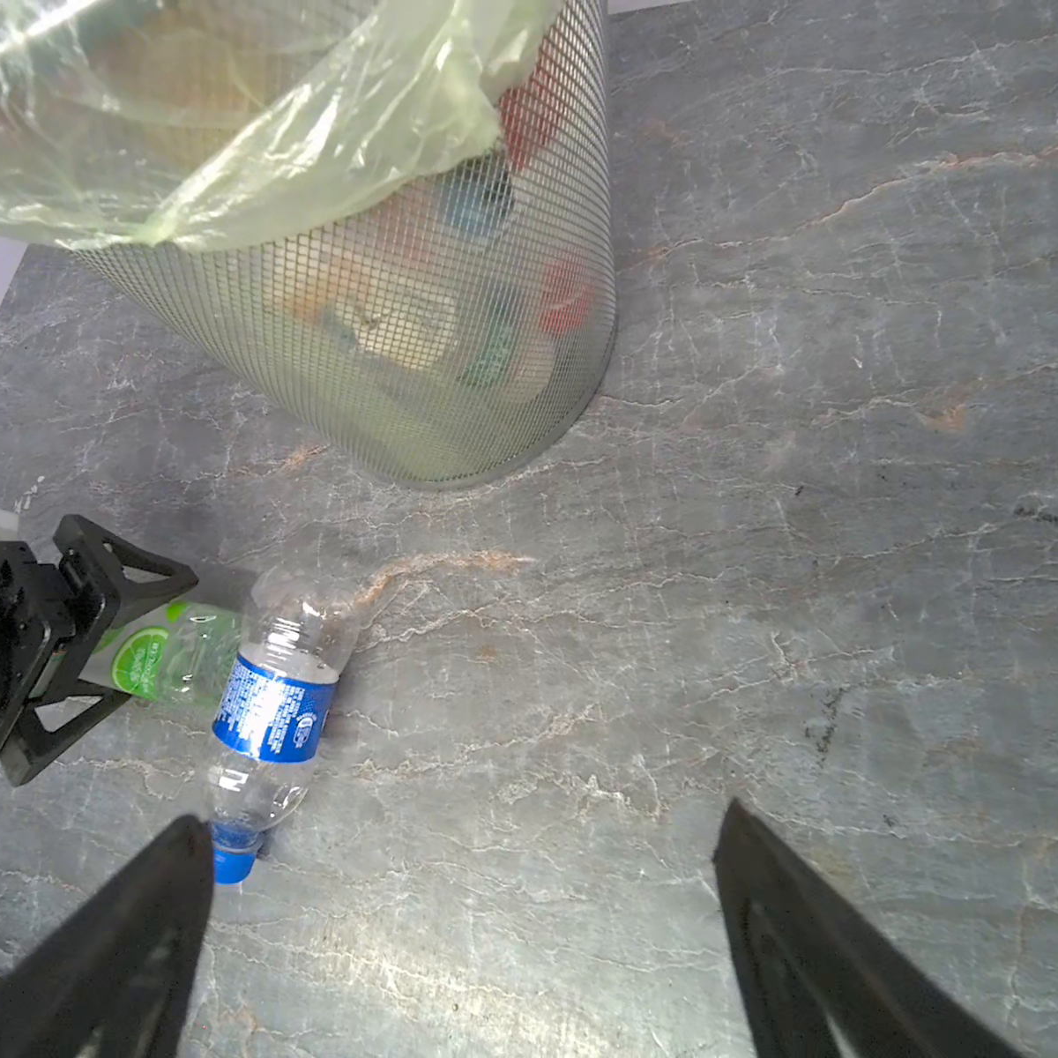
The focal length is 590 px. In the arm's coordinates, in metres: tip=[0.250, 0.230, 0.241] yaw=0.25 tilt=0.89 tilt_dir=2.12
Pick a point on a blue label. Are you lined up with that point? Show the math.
Blue label: at (269, 721)
Spot straight below the gripper: (611, 784)
Offset right in the picture ≈ -0.165 m
Offset up in the picture ≈ 0.029 m
Picture right, in the arm's axes = (cos(yaw), sin(yaw)) = (cos(0.25), sin(0.25)) = (0.969, 0.247)
Picture up, in the arm's axes = (-sin(yaw), cos(yaw)) = (-0.247, 0.969)
Move = offset right × picture right + offset up × picture up = -0.165 × (0.969, 0.247) + 0.029 × (-0.247, 0.969) = (-0.167, -0.013) m
Target = tip + move = (0.250, 0.230) + (-0.167, -0.013) = (0.083, 0.217) m
Length of the move = √((-0.167)² + (-0.013)²) = 0.168 m
Lined up (within 0.02 m)? 0.168 ≥ 0.02, so no
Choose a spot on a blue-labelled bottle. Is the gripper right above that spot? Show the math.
Blue-labelled bottle: at (298, 622)
Spot straight below the gripper: (611, 784)
Offset right in the picture ≈ -0.151 m
Offset up in the picture ≈ 0.076 m
Picture right, in the arm's axes = (cos(yaw), sin(yaw)) = (cos(0.25), sin(0.25)) = (0.969, 0.247)
Picture up, in the arm's axes = (-sin(yaw), cos(yaw)) = (-0.247, 0.969)
Move = offset right × picture right + offset up × picture up = -0.151 × (0.969, 0.247) + 0.076 × (-0.247, 0.969) = (-0.165, 0.036) m
Target = tip + move = (0.250, 0.230) + (-0.165, 0.036) = (0.085, 0.266) m
Length of the move = √((-0.165)² + 0.036²) = 0.169 m
Lined up (within 0.02 m)? 0.169 ≥ 0.02, so no
